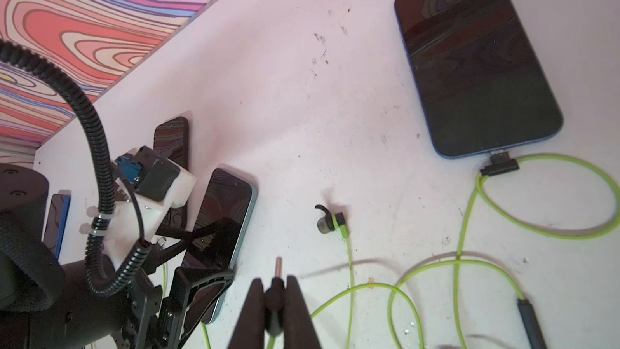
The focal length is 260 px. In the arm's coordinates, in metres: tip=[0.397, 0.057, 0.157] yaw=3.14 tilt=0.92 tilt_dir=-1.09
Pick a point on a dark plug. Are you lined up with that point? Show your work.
Dark plug: at (274, 299)
Where the gripper would land if it went straight down: (278, 291)
Gap right in the image ≈ 0.008 m
Gap up in the image ≈ 0.001 m
Image right, in the arm's axes = (cos(yaw), sin(yaw)) = (cos(3.14), sin(3.14)) = (-1.000, 0.002)
Image up, in the arm's axes = (-sin(yaw), cos(yaw)) = (-0.002, -1.000)
Move = gap right × image right + gap up × image up = 0.008 × (-1.000, 0.002) + 0.001 × (-0.002, -1.000) = (-0.008, -0.001) m
Target = tip + move = (0.397, 0.057) + (-0.008, -0.001) = (0.389, 0.056) m
Distance to move = √((-0.008)² + (-0.001)²) = 0.008 m
Lined up (within 0.02 m)? 0.008 < 0.02, so yes
